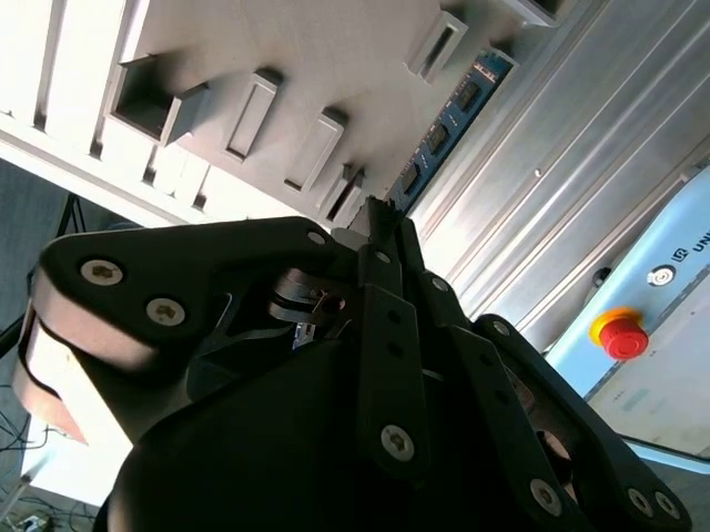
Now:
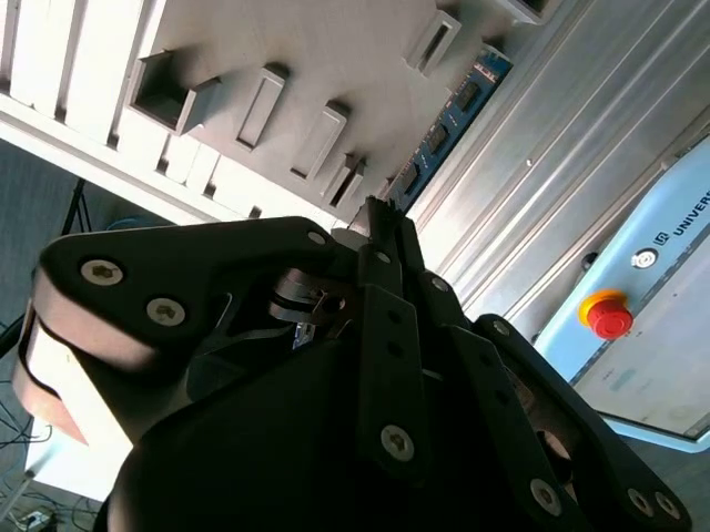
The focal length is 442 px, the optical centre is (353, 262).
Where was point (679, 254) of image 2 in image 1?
[698, 271]
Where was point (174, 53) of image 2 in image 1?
[159, 58]
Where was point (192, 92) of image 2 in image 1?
[177, 100]
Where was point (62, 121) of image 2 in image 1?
[42, 129]
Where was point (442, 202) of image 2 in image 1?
[445, 214]
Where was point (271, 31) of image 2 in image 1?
[262, 34]
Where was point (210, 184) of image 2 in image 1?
[200, 195]
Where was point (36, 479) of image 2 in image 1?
[32, 484]
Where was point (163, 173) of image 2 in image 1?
[150, 184]
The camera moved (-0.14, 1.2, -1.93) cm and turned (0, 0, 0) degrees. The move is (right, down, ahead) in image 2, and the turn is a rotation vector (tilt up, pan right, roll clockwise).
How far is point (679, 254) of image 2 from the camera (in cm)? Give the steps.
Same point in image 1: (698, 271)
Lens distortion: small
Without the rotation = (698, 271) rotated by (0, 0, 0) degrees = (698, 271)
Disparity in x = 698 - 679 = 19 px
Pixels from centre = 698 - 353 = 345 px
Depth = (focal length * move right - pixels from centre * move ahead) / disparity = (442 * (-0.14) - 345 * (-1.93)) / 19 = (-61.88 - (-665.85)) / 19 = 603.97 / 19 = 31.8 cm
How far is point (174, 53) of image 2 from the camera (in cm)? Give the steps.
Same point in image 1: (159, 58)
Lens distortion: small
Without the rotation = (159, 58) rotated by (0, 0, 0) degrees = (159, 58)
Disparity in x = 159 - 174 = -15 px
Pixels from centre = 159 - 353 = -194 px
Depth = (focal length * move right - pixels from centre * move ahead) / disparity = (442 * (-0.14) - (-194) * (-1.93)) / (-15) = (-61.88 - 374.42) / (-15) = -436.3 / (-15) = 29.1 cm
